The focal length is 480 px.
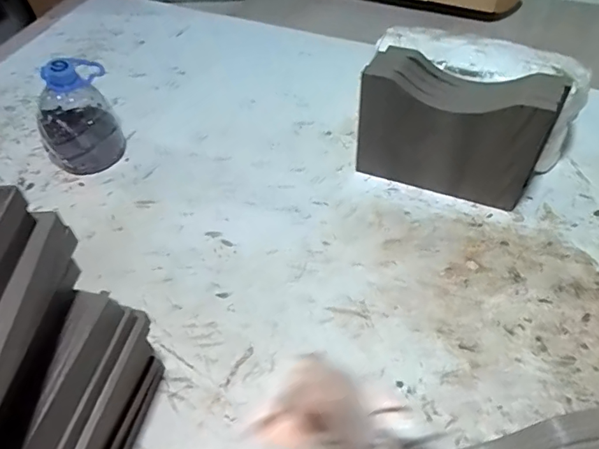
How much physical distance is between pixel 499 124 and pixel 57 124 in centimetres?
56.2

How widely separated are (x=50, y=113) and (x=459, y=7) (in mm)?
703

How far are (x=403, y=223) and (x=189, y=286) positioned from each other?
25.4cm

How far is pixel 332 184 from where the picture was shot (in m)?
0.610

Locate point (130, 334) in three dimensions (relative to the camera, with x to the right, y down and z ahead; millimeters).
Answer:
(-129, 84, 365)

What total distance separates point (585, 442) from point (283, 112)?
0.558 m

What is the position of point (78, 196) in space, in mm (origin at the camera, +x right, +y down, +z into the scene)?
(-289, -37, 624)

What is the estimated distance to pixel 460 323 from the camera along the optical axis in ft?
1.550

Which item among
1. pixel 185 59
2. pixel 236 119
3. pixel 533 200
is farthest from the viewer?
pixel 185 59

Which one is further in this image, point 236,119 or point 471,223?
point 236,119

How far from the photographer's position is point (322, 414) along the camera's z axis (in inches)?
9.49

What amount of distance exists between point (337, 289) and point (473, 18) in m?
0.653

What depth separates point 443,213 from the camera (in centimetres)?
57.0

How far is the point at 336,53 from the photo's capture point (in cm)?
78.5

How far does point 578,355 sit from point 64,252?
17.71 inches

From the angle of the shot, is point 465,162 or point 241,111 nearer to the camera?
point 465,162

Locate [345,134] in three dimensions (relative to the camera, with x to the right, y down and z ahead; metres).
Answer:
(0.064, -0.126, 0.673)

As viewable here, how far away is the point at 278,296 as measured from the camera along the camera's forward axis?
1.654ft

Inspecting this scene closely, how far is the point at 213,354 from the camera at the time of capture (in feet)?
1.525

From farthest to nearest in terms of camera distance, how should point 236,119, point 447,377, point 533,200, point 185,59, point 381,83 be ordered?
point 185,59
point 236,119
point 533,200
point 381,83
point 447,377

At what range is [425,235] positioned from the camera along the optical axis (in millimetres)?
547

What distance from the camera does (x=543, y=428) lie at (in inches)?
10.80
